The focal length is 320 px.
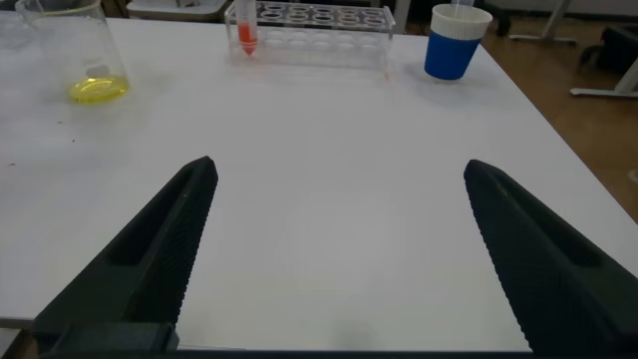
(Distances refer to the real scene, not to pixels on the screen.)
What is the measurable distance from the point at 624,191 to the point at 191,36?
1.778 metres

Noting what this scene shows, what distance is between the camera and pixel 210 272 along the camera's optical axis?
247 millimetres

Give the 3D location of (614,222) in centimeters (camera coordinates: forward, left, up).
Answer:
(30.1, -28.1, -3.7)

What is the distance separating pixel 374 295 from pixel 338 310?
0.030 m

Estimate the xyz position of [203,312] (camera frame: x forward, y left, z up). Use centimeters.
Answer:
(22.5, 7.9, -9.1)

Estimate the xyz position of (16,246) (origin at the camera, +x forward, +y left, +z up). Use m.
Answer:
(0.254, 0.238, -0.051)

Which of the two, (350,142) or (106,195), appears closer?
(106,195)

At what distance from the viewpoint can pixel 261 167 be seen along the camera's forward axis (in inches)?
13.15

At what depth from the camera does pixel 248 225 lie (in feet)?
0.920

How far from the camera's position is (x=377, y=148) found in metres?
0.366

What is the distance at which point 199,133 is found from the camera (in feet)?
1.219

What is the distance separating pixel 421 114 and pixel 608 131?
1962mm

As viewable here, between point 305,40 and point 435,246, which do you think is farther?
point 305,40

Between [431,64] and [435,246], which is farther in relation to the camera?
[431,64]

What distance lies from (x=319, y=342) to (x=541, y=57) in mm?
2983

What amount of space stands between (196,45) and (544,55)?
2.837m

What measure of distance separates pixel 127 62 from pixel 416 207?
1.557ft

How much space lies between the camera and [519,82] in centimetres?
210.2

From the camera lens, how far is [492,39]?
2657 millimetres

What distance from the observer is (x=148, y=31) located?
1.905 ft

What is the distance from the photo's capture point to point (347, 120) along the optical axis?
40.3cm

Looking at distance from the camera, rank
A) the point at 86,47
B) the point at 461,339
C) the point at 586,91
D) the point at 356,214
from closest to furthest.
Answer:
1. the point at 461,339
2. the point at 356,214
3. the point at 86,47
4. the point at 586,91

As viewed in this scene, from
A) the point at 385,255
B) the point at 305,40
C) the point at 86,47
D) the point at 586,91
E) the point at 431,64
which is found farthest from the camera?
the point at 586,91
